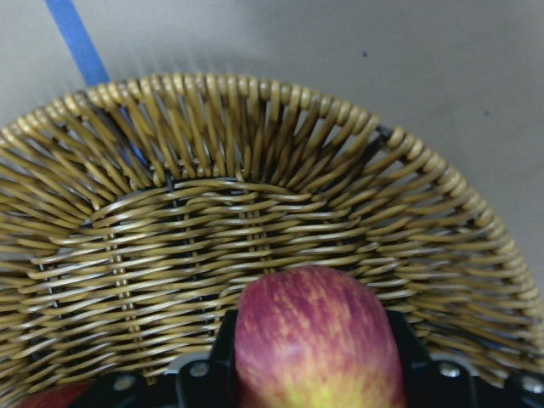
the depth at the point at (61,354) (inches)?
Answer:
7.2 in
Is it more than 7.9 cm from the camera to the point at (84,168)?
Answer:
yes
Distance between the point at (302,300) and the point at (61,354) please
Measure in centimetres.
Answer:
13.2 cm
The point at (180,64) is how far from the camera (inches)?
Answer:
6.5 in
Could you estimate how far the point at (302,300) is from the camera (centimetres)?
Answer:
11.9 cm
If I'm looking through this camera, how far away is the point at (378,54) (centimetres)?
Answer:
16.4 cm
